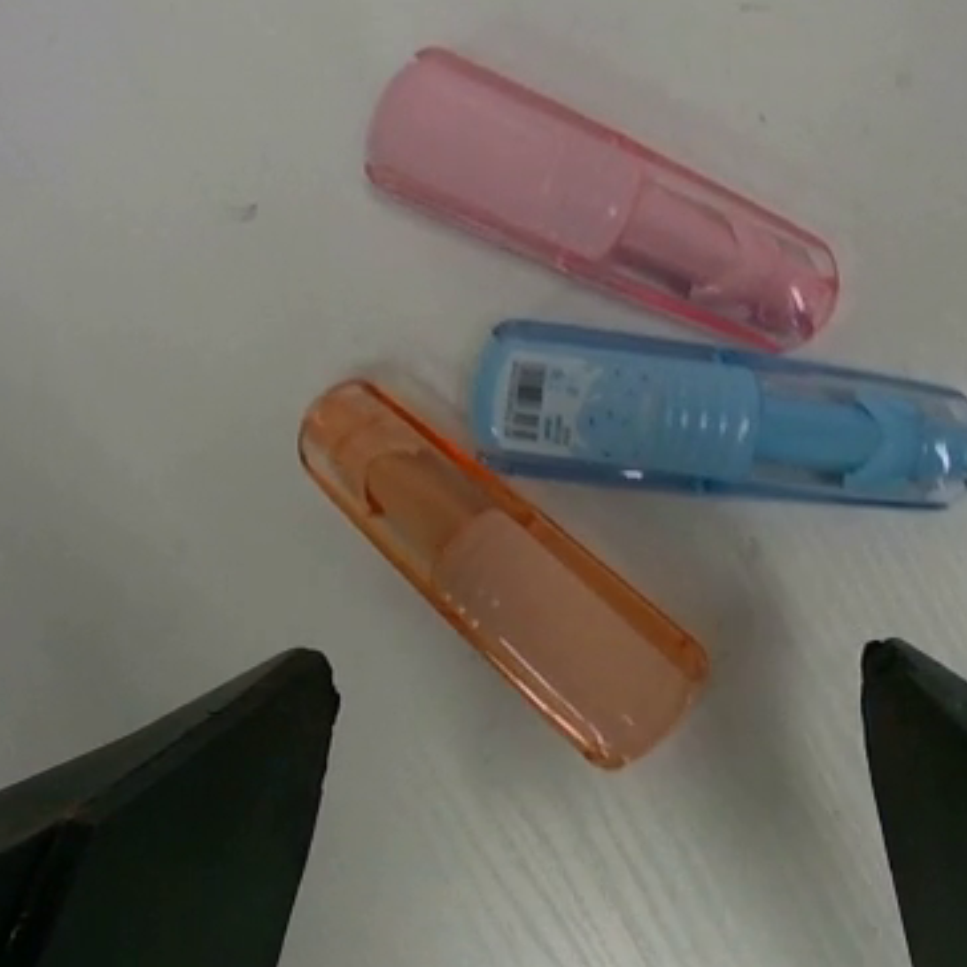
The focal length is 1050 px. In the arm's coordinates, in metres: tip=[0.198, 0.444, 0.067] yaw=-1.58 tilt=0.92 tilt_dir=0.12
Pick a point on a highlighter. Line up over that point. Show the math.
Highlighter: at (583, 644)
Going straight down, the gripper lands at: (629, 651)
Error right in the picture ≈ -0.008 m
Error up in the picture ≈ 0.001 m
Picture right, in the arm's axes = (cos(yaw), sin(yaw)) = (cos(-1.58), sin(-1.58)) = (-0.009, -1.000)
Picture up, in the arm's axes = (-sin(yaw), cos(yaw)) = (1.000, -0.009)
Move = error right · picture right + error up · picture up = -0.008 · (-0.009, -1.000) + 0.001 · (1.000, -0.009) = (0.001, 0.008) m
Goal = tip + move = (0.198, 0.444) + (0.001, 0.008) = (0.199, 0.452) m
Distance to move = √(0.001² + 0.008²) = 0.008 m
Already lined up (within 0.02 m)? 0.008 < 0.02, so yes
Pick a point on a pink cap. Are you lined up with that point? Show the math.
Pink cap: at (476, 150)
Going straight down, the gripper lands at: (629, 651)
Error right in the picture ≈ -0.024 m
Error up in the picture ≈ 0.084 m
Picture right, in the arm's axes = (cos(yaw), sin(yaw)) = (cos(-1.58), sin(-1.58)) = (-0.009, -1.000)
Picture up, in the arm's axes = (-sin(yaw), cos(yaw)) = (1.000, -0.009)
Move = error right · picture right + error up · picture up = -0.024 · (-0.009, -1.000) + 0.084 · (1.000, -0.009) = (0.084, 0.023) m
Goal = tip + move = (0.198, 0.444) + (0.084, 0.023) = (0.282, 0.467) m
Distance to move = √(0.084² + 0.023²) = 0.087 m
Lined up (within 0.02 m)? 0.087 ≥ 0.02, so no
